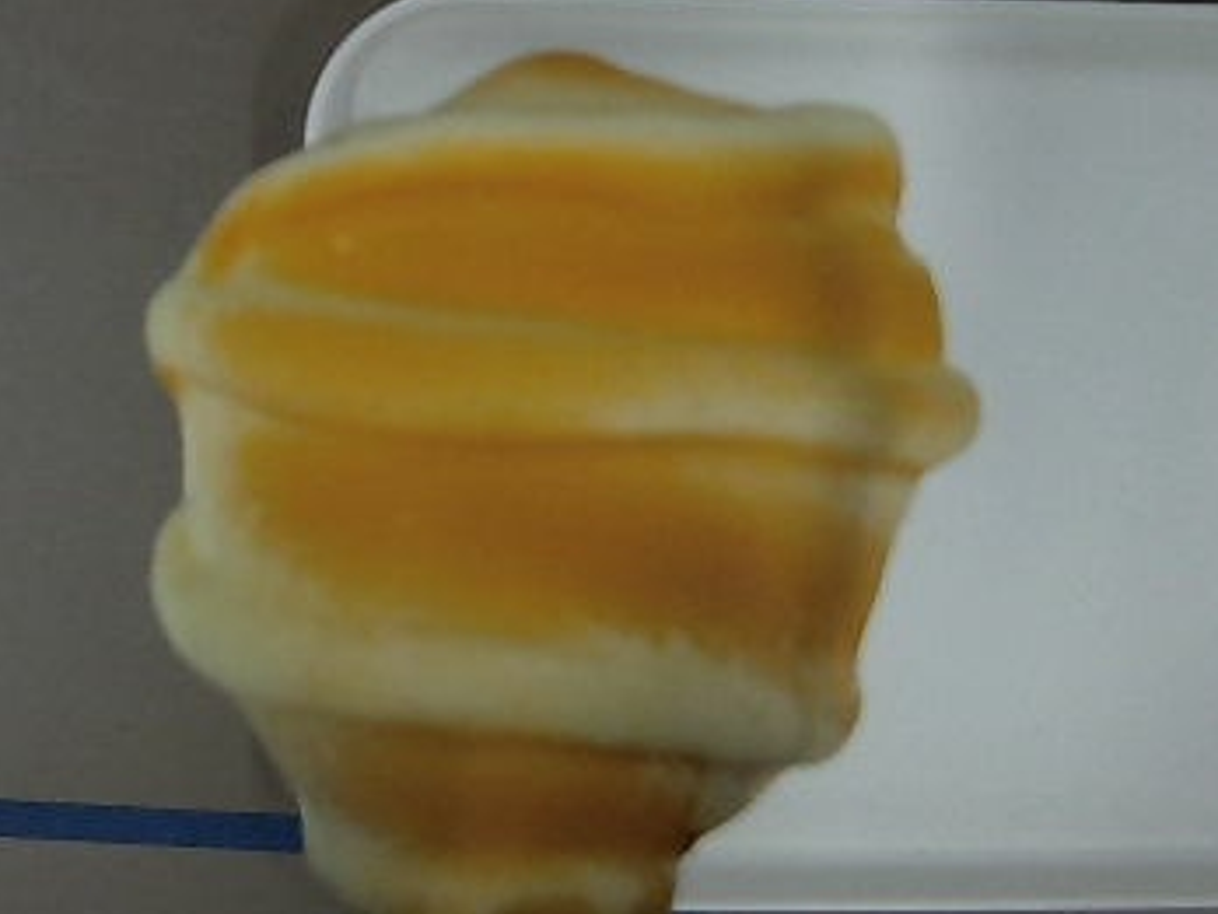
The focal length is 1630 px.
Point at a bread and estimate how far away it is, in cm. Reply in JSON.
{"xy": [554, 372], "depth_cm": 11.3}
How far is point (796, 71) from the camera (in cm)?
36.5
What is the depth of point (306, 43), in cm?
36.1
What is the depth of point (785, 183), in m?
0.12
